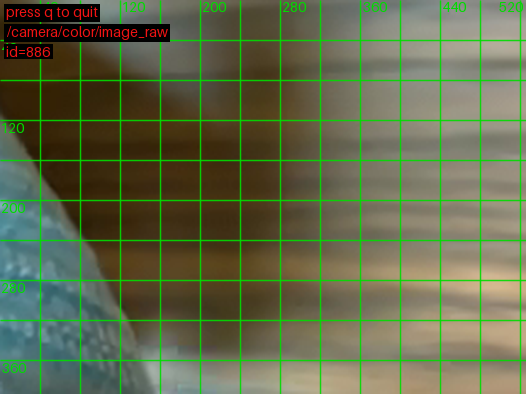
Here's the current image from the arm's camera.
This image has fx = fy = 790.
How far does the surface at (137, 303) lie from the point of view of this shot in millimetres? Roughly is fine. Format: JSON {"answer_mm": 111}
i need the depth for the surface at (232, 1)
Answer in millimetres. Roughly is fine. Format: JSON {"answer_mm": 103}
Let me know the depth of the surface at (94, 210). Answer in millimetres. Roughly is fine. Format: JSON {"answer_mm": 107}
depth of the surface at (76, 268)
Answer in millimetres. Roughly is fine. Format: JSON {"answer_mm": 105}
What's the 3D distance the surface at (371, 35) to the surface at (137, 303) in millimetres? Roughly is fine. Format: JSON {"answer_mm": 47}
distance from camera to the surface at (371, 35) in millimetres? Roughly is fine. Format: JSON {"answer_mm": 106}
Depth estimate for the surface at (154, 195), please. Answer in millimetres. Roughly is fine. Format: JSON {"answer_mm": 108}
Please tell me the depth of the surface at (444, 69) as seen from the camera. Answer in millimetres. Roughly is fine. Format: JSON {"answer_mm": 108}
